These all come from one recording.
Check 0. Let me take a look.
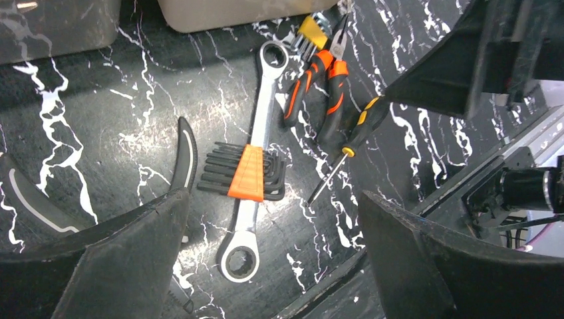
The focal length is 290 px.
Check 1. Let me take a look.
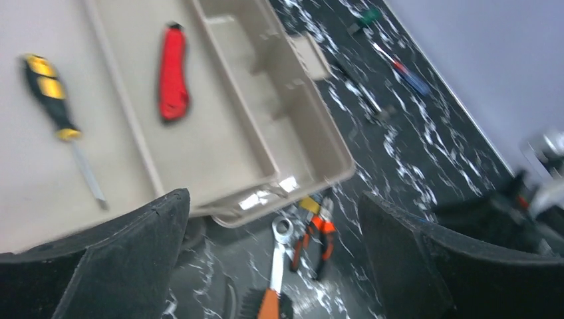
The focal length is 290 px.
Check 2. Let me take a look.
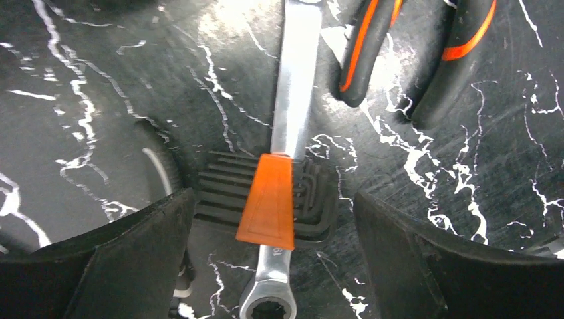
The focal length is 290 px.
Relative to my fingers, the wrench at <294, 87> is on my right.
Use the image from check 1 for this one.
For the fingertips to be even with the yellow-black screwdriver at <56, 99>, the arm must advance twelve centimetres.
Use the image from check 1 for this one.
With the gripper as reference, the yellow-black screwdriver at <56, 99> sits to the left.
